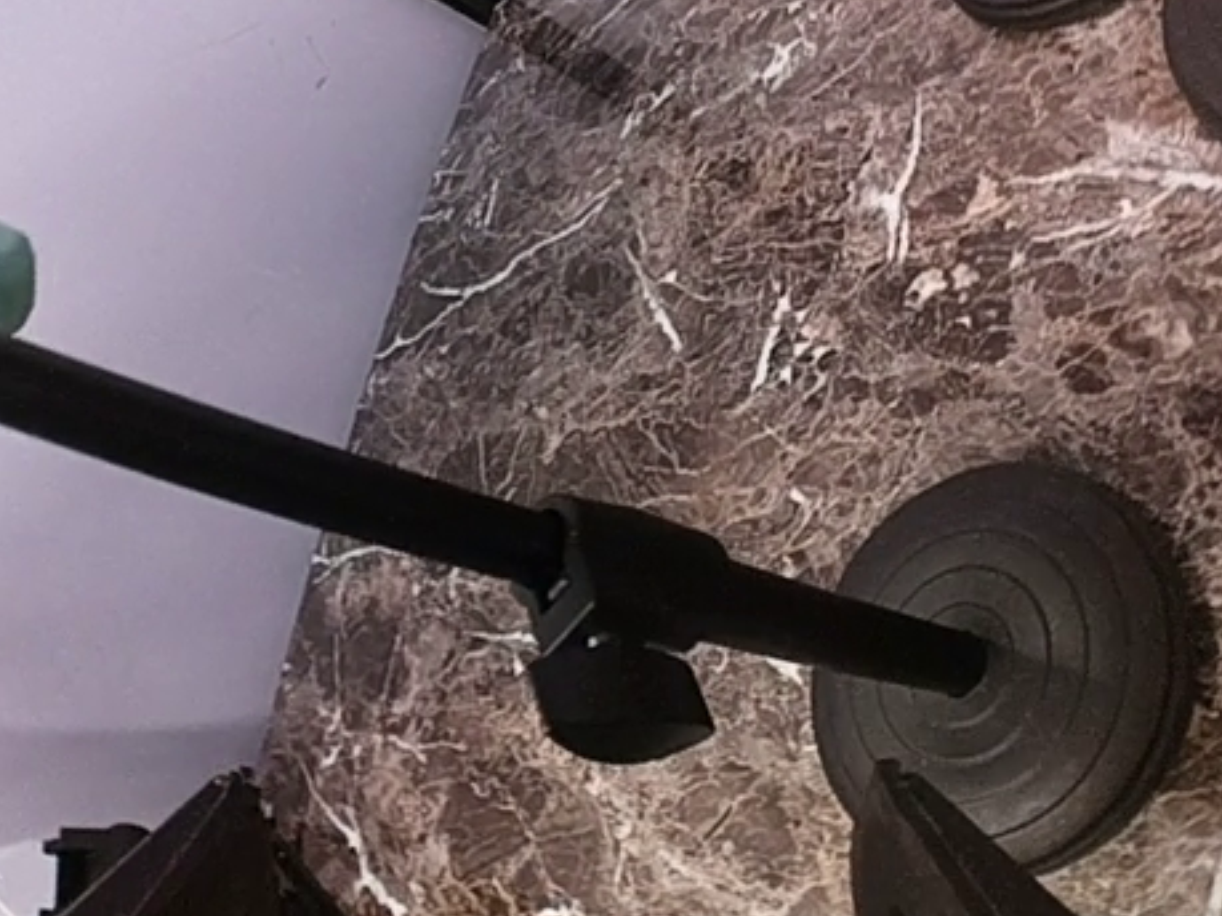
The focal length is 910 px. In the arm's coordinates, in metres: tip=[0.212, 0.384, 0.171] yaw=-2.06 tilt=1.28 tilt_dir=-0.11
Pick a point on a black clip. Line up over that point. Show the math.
Black clip: at (624, 584)
Spot straight below the gripper: (1079, 840)
Offset right in the picture ~ -0.008 m
Offset up in the picture ~ 0.038 m
Picture right, in the arm's axes = (cos(yaw), sin(yaw)) = (cos(-2.06), sin(-2.06)) = (-0.470, -0.883)
Picture up, in the arm's axes = (-sin(yaw), cos(yaw)) = (0.883, -0.470)
Move = offset right * picture right + offset up * picture up = -0.008 * (-0.470, -0.883) + 0.038 * (0.883, -0.470) = (0.037, -0.011) m
New position = tip + move = (0.212, 0.384) + (0.037, -0.011) = (0.249, 0.373) m
Length of the move = sqrt(0.037**2 + (-0.011)**2) = 0.039 m
Lined up already (within 0.02 m)? 0.039 >= 0.02, so no
